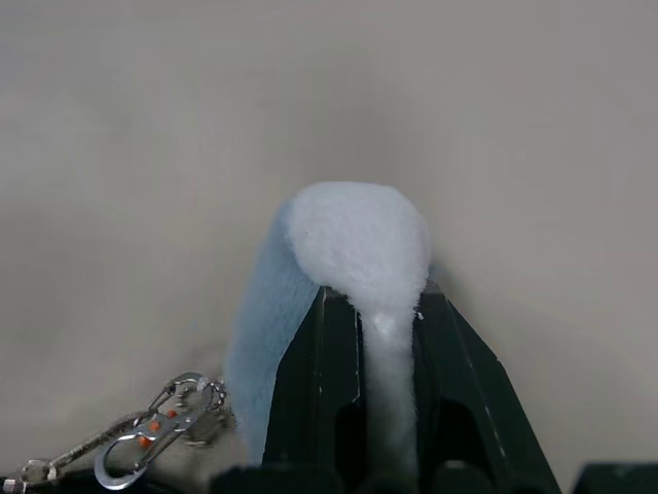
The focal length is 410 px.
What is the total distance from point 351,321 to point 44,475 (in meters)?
0.09

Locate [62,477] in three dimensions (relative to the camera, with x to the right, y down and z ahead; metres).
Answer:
(-0.065, 0.058, 0.100)

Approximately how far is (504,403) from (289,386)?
33 mm

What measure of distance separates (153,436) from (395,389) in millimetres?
72

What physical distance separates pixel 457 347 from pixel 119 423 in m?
0.09

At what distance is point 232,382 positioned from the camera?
0.10 metres

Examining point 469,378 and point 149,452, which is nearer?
point 469,378

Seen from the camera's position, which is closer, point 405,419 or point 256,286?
point 405,419

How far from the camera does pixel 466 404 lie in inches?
2.32

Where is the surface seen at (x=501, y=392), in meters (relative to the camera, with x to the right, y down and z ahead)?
(0.027, 0.023, 0.062)

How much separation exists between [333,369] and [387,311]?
16 millimetres

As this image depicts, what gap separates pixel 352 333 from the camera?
67 millimetres

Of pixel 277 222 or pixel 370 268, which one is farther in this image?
pixel 277 222

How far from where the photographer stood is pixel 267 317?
0.09 metres

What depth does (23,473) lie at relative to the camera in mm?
101

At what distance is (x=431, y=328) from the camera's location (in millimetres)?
68

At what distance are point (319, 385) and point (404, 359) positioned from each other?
0.02 metres

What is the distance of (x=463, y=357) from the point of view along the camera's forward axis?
64 mm

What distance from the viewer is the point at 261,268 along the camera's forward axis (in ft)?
0.34

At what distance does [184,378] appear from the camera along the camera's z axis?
4.39 inches

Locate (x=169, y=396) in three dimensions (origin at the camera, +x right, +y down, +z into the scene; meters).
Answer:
(-0.042, 0.041, 0.110)
